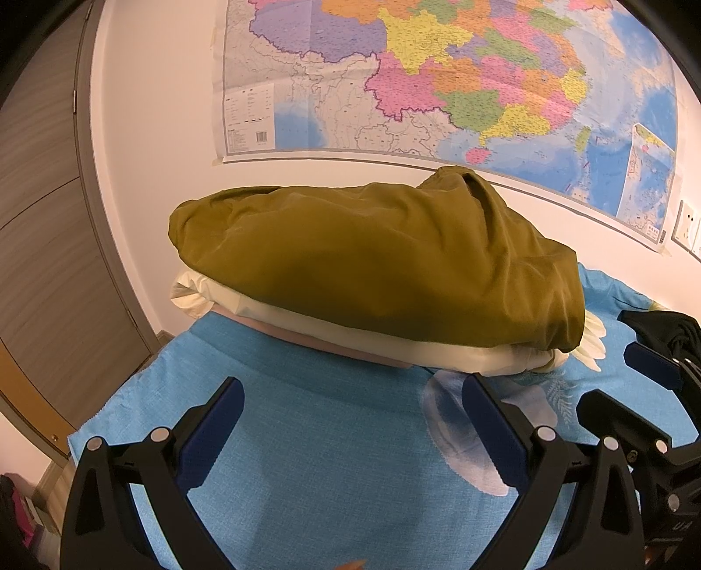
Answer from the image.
What's the 3D distance the spot at pixel (272, 405) to the spot at pixel (209, 114)?
Options: 16.2 inches | 26.1 inches
26.1 inches

camera to the spot at pixel (165, 393) distance pls
Options: 8.4 inches | 4.2 inches | 11.9 inches | 5.9 inches
8.4 inches

How far is it from the spot at pixel (454, 471) over to the spot at pixel (128, 346)?
Options: 57.3 inches | 32.3 inches
57.3 inches

Give me the range from the camera to the spot at pixel (128, 346).
Options: 69.1 inches | 21.8 inches | 38.8 inches | 123.0 inches
38.8 inches

Which of the spot at pixel (272, 405) and the spot at pixel (454, 471) is at the greater distance from the camera?
Options: the spot at pixel (454, 471) | the spot at pixel (272, 405)
the spot at pixel (272, 405)

What's the depth of the spot at pixel (139, 308) in this frame?
Options: 15.2 inches | 24.5 inches | 39.4 inches | 9.5 inches
39.4 inches

How far do you reckon the spot at pixel (139, 308) is from the spot at pixel (165, 393)?
Options: 91.9 inches | 375.4 inches | 45.4 inches | 185.7 inches
45.4 inches

